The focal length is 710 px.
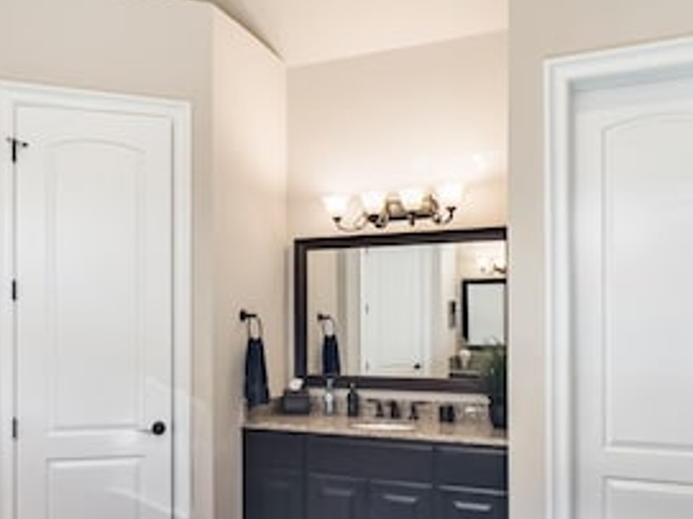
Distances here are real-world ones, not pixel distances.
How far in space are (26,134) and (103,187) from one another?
0.37m

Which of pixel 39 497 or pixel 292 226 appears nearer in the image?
pixel 39 497

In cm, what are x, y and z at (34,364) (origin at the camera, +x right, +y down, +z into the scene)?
(-136, 47, 302)

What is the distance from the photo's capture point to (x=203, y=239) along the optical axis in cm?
331

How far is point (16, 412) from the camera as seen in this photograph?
2.97 meters

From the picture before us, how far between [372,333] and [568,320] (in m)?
1.39

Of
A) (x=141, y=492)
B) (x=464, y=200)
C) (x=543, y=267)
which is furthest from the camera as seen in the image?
(x=464, y=200)

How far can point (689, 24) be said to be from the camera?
8.43 ft

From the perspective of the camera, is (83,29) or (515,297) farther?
(83,29)

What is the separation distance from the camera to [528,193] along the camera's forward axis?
2689 millimetres

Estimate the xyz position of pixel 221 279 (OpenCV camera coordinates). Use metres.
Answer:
(-0.60, 0.12, 3.37)

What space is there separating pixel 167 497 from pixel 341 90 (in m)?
2.35

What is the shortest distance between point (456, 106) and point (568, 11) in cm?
111

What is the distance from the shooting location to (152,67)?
3.36 m

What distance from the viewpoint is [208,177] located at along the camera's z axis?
3.36 m

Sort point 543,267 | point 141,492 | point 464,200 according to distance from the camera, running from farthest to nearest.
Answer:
point 464,200 → point 141,492 → point 543,267

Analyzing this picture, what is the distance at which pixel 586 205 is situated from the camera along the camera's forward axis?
2706 mm

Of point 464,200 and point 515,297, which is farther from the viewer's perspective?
point 464,200

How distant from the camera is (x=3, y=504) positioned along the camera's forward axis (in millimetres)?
2896

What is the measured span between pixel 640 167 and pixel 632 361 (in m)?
0.71

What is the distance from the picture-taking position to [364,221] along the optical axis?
3909 millimetres

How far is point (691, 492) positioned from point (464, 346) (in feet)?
4.46

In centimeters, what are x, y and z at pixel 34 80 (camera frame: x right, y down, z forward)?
(-135, -75, 315)
